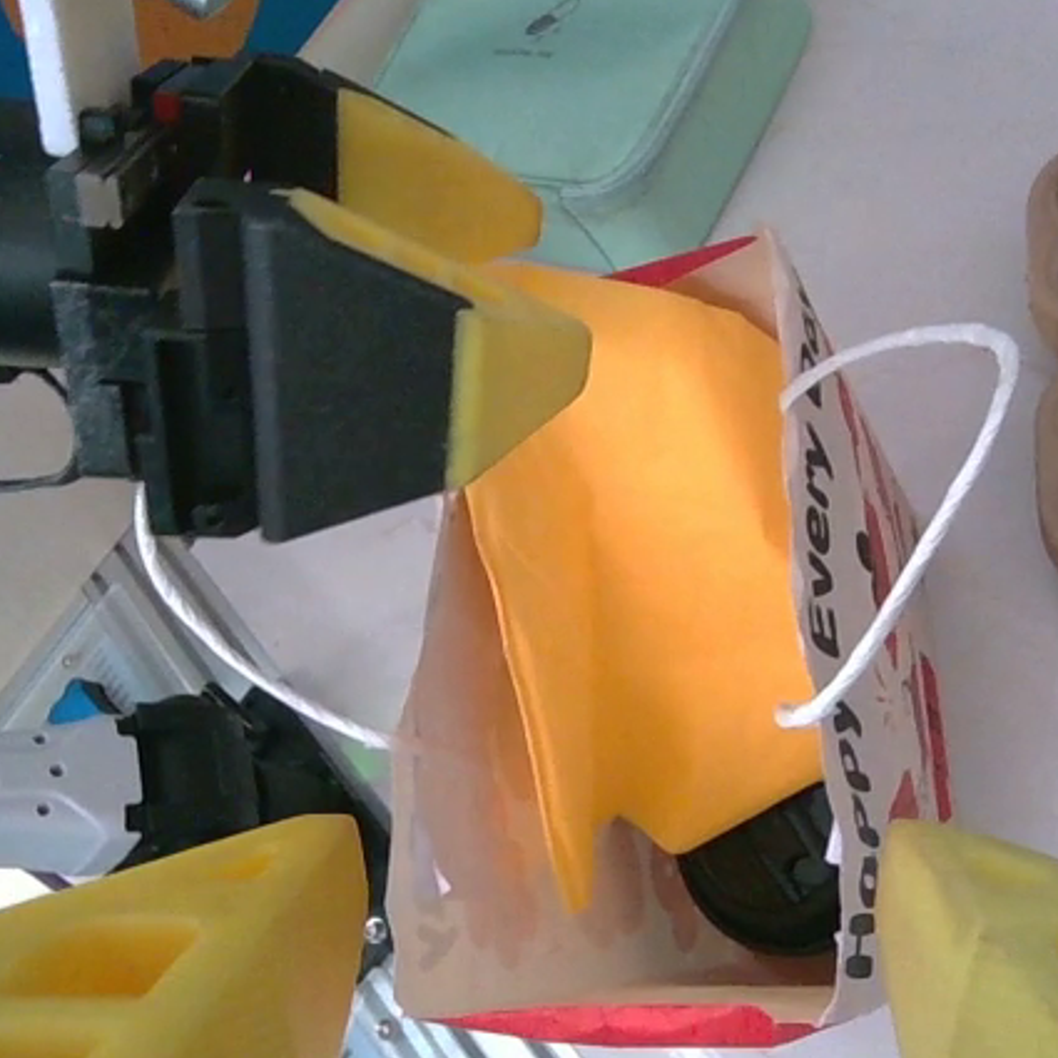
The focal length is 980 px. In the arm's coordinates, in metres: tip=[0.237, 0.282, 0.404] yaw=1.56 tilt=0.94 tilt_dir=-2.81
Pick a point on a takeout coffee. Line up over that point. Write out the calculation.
Takeout coffee: at (775, 884)
Spot straight below the gripper: (998, 913)
Gap right in the image ≈ -0.064 m
Gap up in the image ≈ 0.008 m
Image right, in the arm's axes = (cos(yaw), sin(yaw)) = (cos(1.56), sin(1.56)) = (0.011, 1.000)
Image up, in the arm's axes = (-sin(yaw), cos(yaw)) = (-1.000, 0.011)
Move = gap right × image right + gap up × image up = -0.064 × (0.011, 1.000) + 0.008 × (-1.000, 0.011) = (-0.009, -0.064) m
New position = tip + move = (0.237, 0.282) + (-0.009, -0.064) = (0.228, 0.218) m
Length of the move = √((-0.009)² + (-0.064)²) = 0.065 m
Lined up before the move (within 0.02 m)? 0.065 ≥ 0.02, so no
